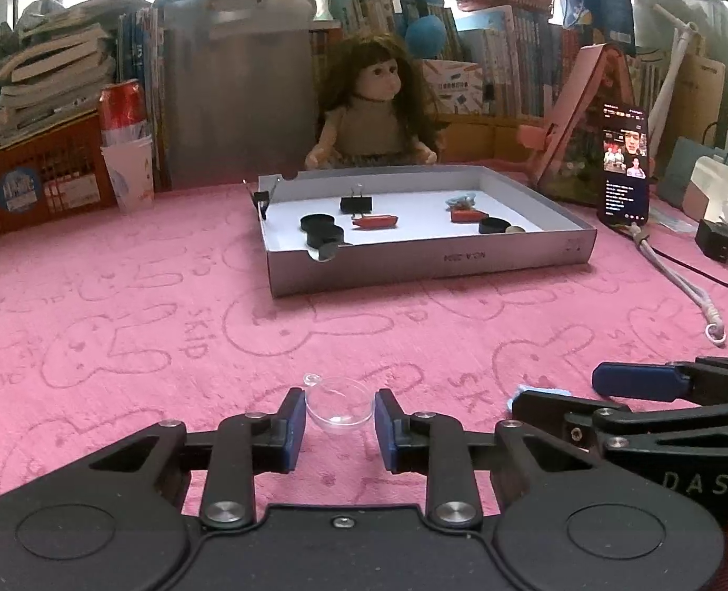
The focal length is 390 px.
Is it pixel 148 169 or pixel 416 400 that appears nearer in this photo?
pixel 416 400

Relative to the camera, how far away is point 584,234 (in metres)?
0.32

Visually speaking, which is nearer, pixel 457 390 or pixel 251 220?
pixel 457 390

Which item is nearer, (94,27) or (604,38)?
(94,27)

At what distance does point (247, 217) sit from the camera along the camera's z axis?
0.42 metres

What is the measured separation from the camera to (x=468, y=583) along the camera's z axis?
0.141 feet

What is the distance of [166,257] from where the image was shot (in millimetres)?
336

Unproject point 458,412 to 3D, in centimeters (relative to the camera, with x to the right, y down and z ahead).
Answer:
(4.8, 5.9, 19.0)

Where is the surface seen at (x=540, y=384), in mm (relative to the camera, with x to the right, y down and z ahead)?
(102, 51, 207)

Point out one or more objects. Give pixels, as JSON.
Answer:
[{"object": "clear plastic dome", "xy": [340, 406]}]

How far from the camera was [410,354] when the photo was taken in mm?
227

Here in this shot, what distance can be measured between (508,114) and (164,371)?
0.70m

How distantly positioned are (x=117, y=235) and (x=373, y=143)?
361 mm

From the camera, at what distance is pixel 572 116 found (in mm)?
447

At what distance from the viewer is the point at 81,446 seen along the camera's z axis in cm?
15.2

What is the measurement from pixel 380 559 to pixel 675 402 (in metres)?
0.24

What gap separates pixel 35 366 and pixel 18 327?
0.244 feet

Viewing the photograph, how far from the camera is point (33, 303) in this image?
264 millimetres
